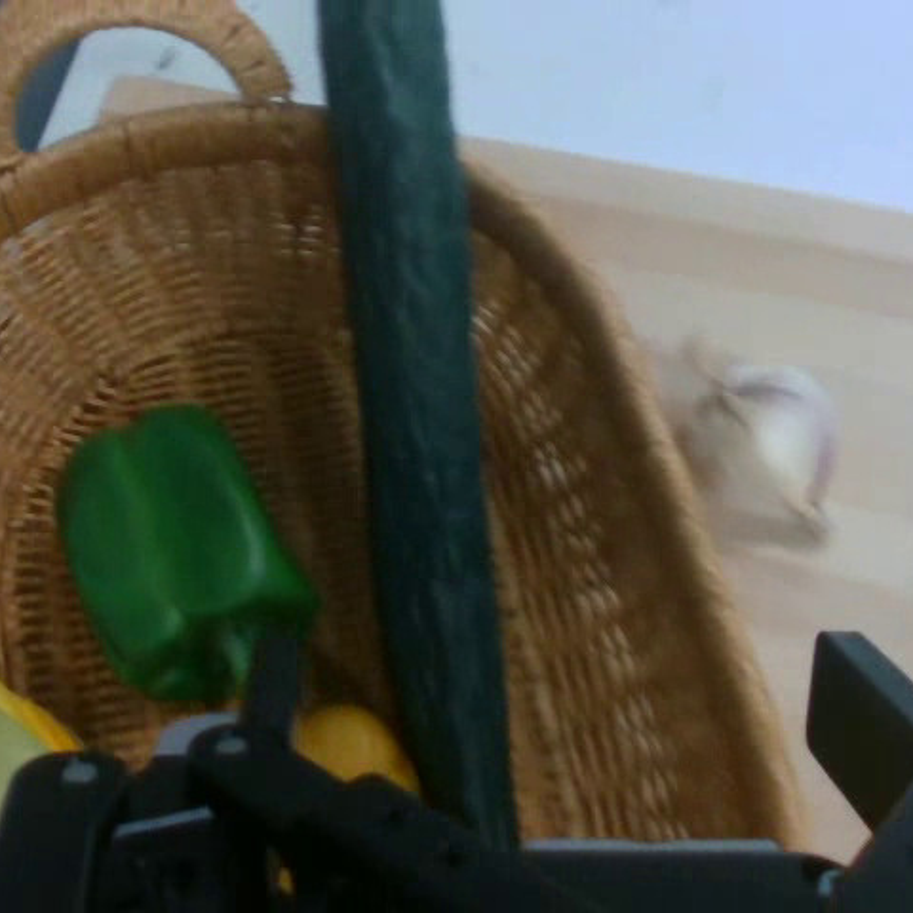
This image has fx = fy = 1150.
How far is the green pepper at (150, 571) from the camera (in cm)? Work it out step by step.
Real size ≈ 5.9 cm
Opposite edges: (86, 607), (262, 510)
Size in pixels = √((262 − 86)² + (607 − 510)²) = 201 px
Depth = focal length × real size ÷ size in pixels = 1150 × 5.9 ÷ 201 = 33.8 cm
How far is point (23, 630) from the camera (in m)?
0.394
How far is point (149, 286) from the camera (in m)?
0.414
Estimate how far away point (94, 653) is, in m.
0.395
